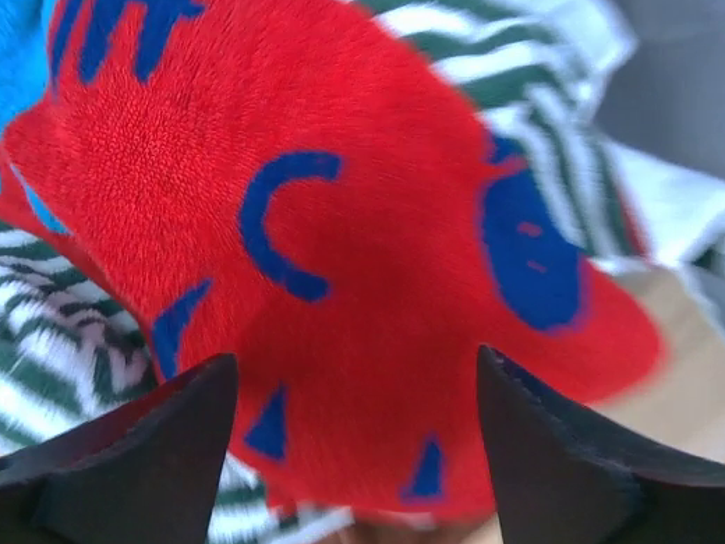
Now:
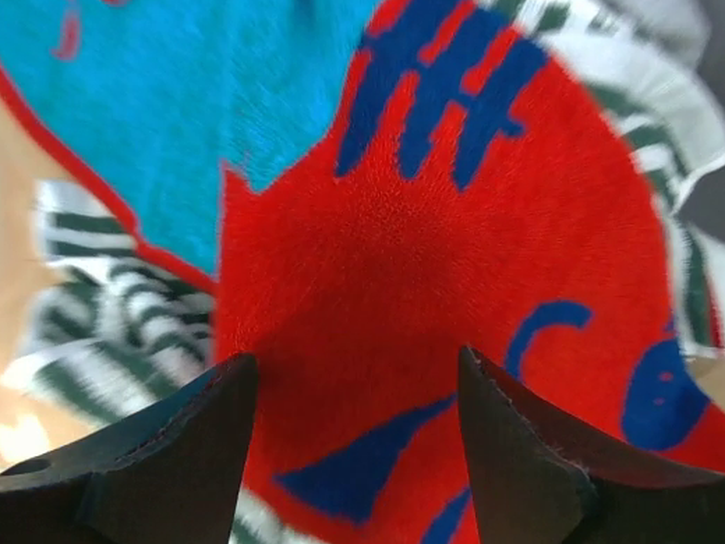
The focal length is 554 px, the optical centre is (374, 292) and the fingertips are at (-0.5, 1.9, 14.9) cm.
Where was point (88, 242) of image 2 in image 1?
out of view
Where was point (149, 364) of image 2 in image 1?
[13, 352]
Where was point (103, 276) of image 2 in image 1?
out of view
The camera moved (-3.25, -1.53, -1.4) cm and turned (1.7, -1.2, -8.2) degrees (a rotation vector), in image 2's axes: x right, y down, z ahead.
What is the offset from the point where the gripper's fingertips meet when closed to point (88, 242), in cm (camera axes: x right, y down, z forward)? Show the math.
Same point in image 1: out of view, so can't triangulate
Depth ≈ 21.7 cm
Right of the camera ≈ -11.4 cm
Down from the camera ≈ -2.0 cm
From the fingertips = (right, down, depth) − fingertips = (-11.4, -2.0, 21.7) − (-0.5, 1.9, 14.9) = (-10.9, -3.9, 6.8) cm
Between the fingers? no
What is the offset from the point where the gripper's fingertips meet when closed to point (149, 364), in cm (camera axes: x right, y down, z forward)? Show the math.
Same point in image 1: (13, 352)
Lens distortion: small
Corrected for the turn = (13, 352) rotated by (-1.7, 1.2, 8.2) degrees = (23, 317)
Disparity in x = 23 − 149 = -126 px
Pixels from centre = 23 − 374 = -351 px
Depth = (focal length × move right − pixels from centre × move ahead) ÷ disparity = (554 × (-3.25) − (-351) × (-1.4)) ÷ (-126) = (-1800.5 − 491.4) ÷ (-126) = -2291.9 ÷ (-126) = 18.2 cm
Right of the camera = (x − centre x) × depth ÷ focal length = (149 − 374) × 18.2 ÷ 554 = -7.4 cm
Down from the camera = (y − centre y) × depth ÷ focal length = (364 − 292) × 18.2 ÷ 554 = 2.4 cm
From the fingertips = (right, down, depth) − fingertips = (-7.4, 2.4, 18.2) − (-0.5, 1.9, 14.9) = (-6.9, 0.5, 3.3) cm
Between the fingers? no
